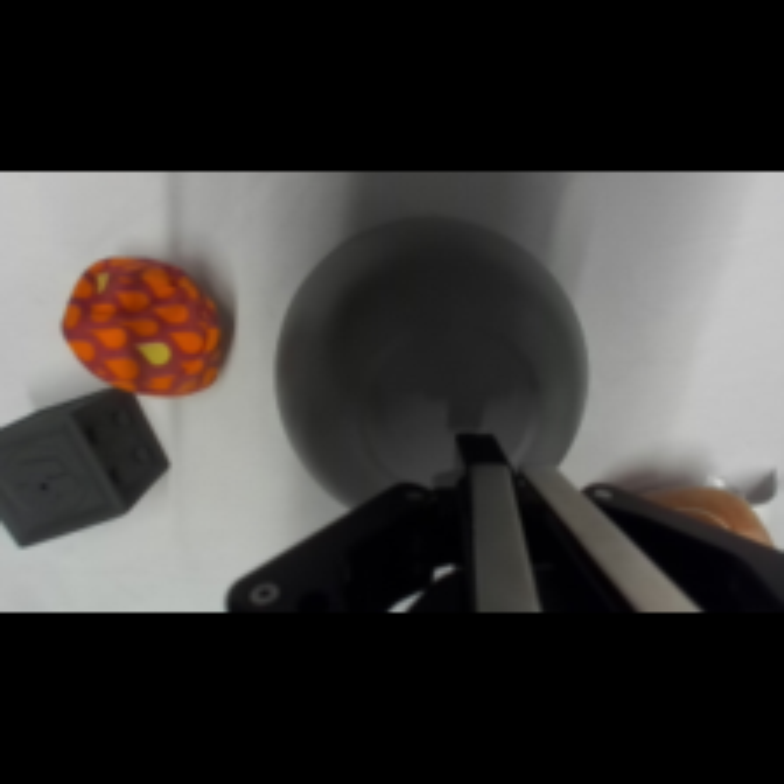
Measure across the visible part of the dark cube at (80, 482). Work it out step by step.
True size ≈ 5.8 cm
Edges: (56, 408), (95, 524)
Size in pixels = √((95 - 56)² + (524 - 408)²) = 122 px
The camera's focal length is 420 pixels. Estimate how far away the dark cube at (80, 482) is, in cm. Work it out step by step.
Depth = focal length × true size / size in pixels = 420 × 5.8 / 122 = 20.0 cm
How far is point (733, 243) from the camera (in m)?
0.241
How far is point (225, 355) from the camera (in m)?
0.236
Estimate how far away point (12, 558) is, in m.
0.261
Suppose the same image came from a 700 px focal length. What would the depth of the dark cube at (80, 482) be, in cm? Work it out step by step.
Depth = focal length × true size / size in pixels = 700 × 5.8 / 122 = 33.3 cm
